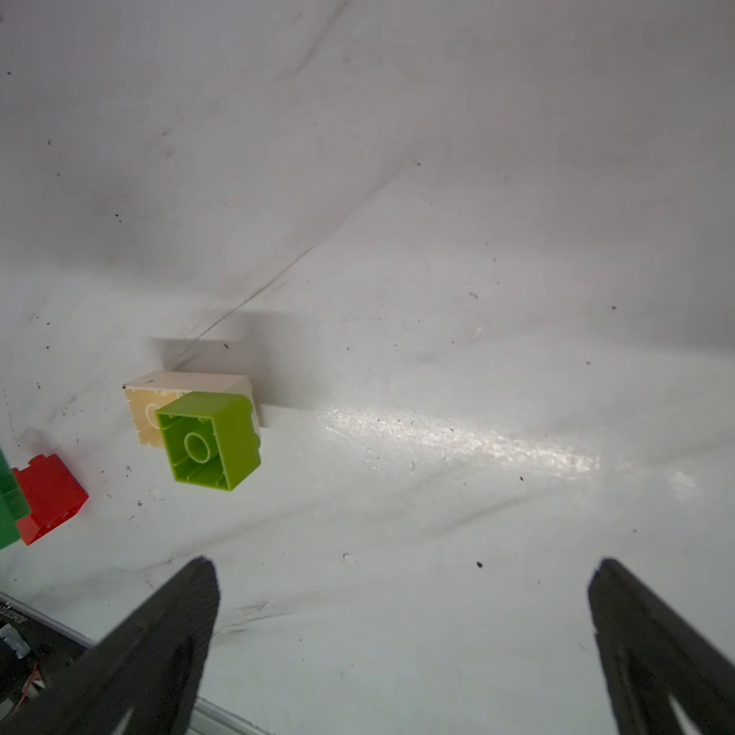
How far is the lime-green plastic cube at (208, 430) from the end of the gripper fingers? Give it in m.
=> 0.109m
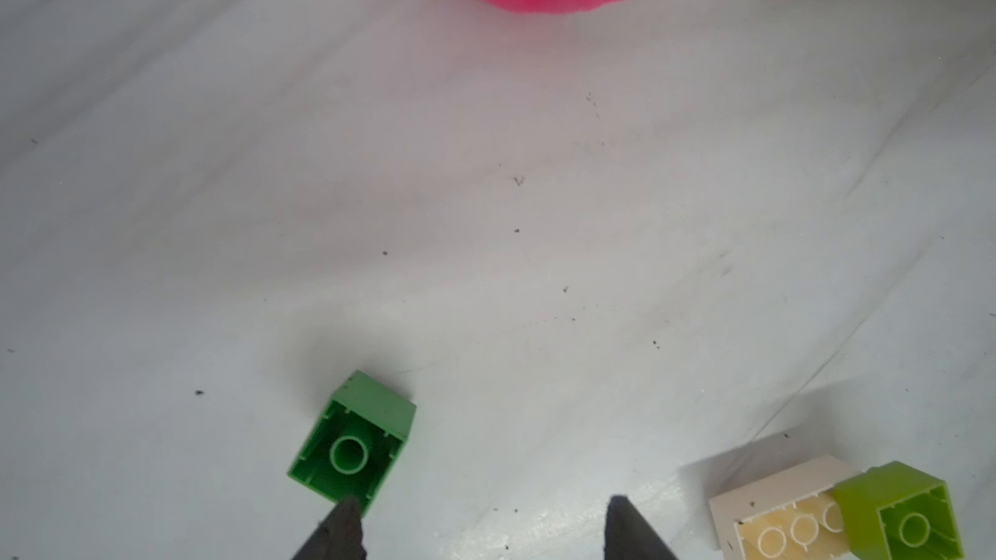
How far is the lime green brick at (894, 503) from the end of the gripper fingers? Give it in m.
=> 0.182m
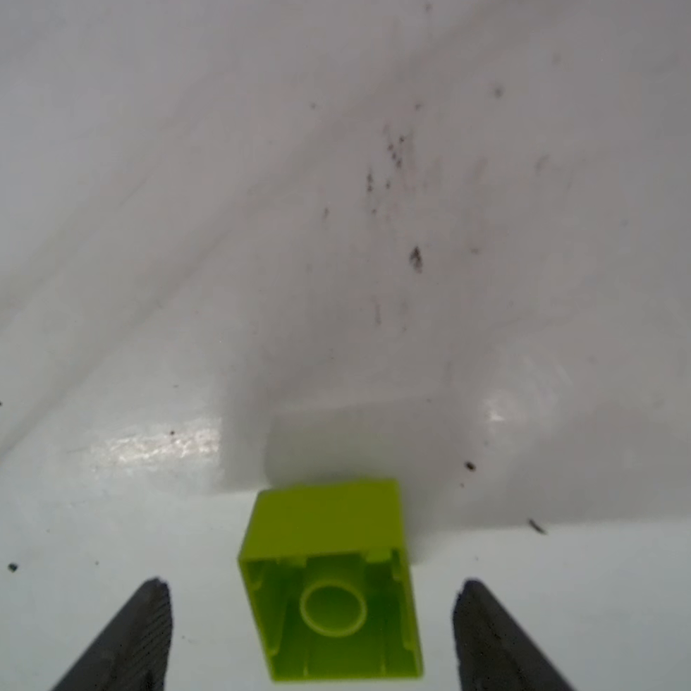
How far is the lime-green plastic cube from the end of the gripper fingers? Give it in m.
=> 0.015m
